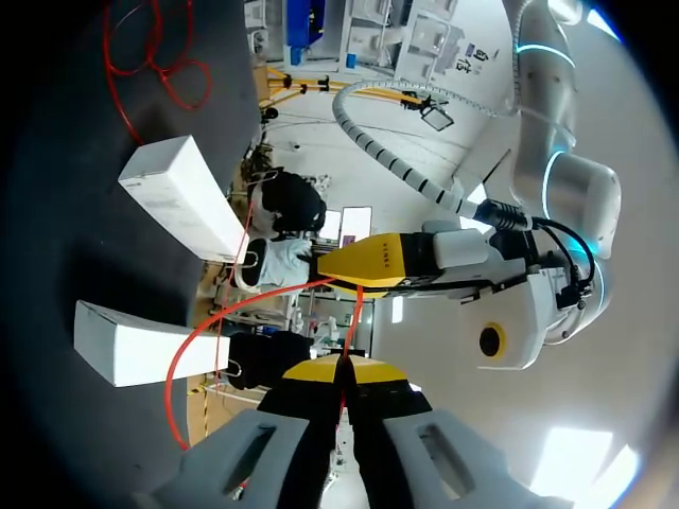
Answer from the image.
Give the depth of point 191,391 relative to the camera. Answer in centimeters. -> 127.1 centimeters.
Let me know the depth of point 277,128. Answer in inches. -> 89.3 inches.
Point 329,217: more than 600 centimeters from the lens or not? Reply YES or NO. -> NO.
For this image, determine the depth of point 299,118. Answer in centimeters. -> 213.3 centimeters.
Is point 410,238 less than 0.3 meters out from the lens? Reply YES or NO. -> YES.
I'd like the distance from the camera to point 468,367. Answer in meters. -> 1.983 meters.
